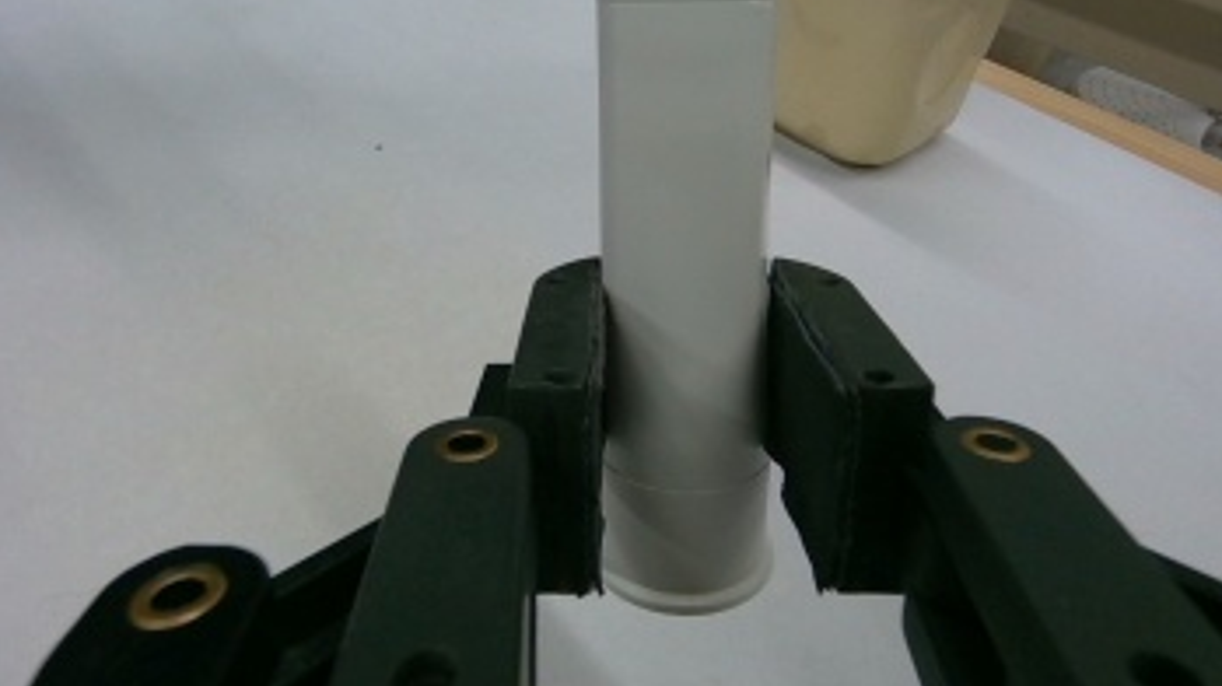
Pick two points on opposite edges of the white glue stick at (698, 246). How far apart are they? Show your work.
Physical span ≈ 1.8 cm
Endpoints: (603, 246), (765, 246)
Span in the image = 765 − 603 = 162 px
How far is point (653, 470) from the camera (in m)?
0.09
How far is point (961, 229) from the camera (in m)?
0.29
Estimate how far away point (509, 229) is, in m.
0.26
